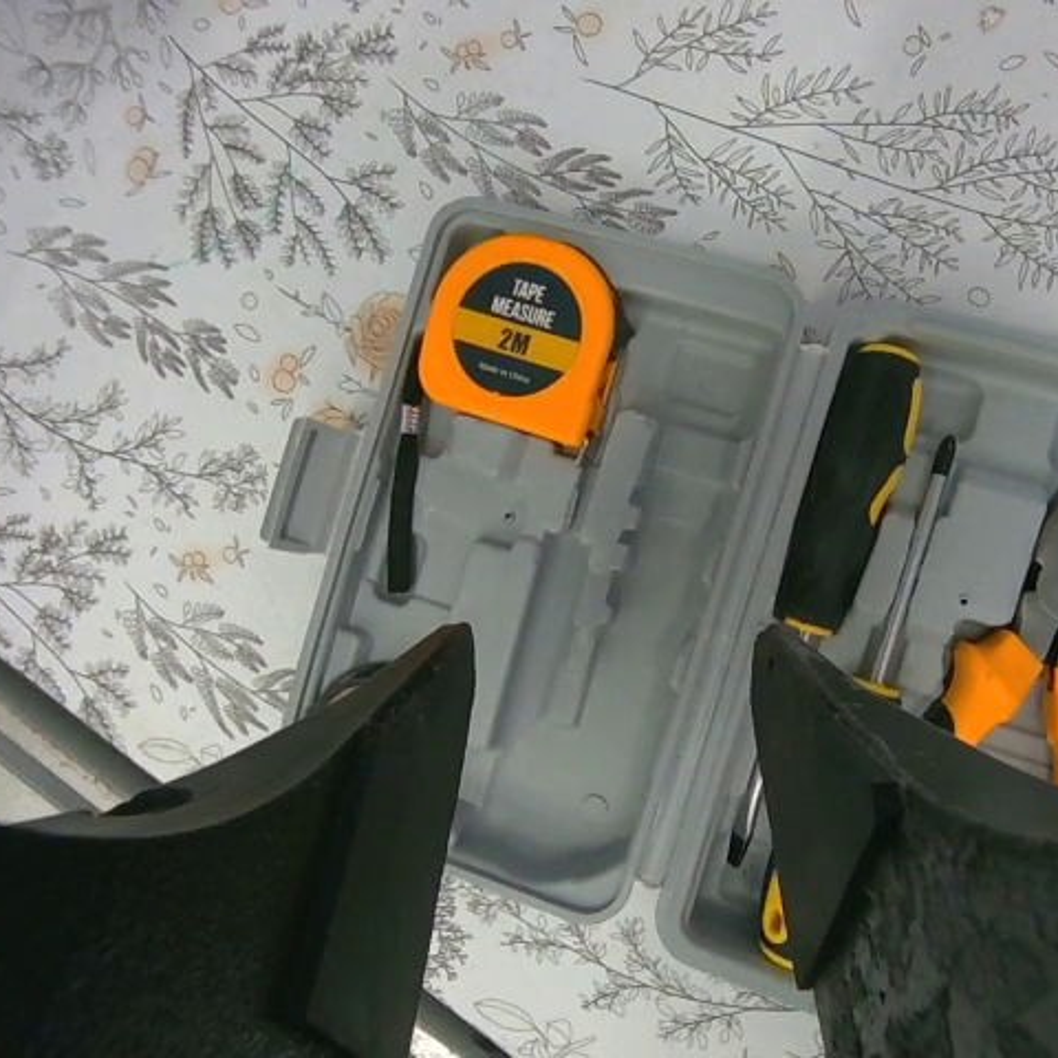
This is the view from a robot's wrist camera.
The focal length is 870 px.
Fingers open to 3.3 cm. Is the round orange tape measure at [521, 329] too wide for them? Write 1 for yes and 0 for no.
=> 1
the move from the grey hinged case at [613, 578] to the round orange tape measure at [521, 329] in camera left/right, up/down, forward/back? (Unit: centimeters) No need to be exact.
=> left by 3, up by 7 and back by 1
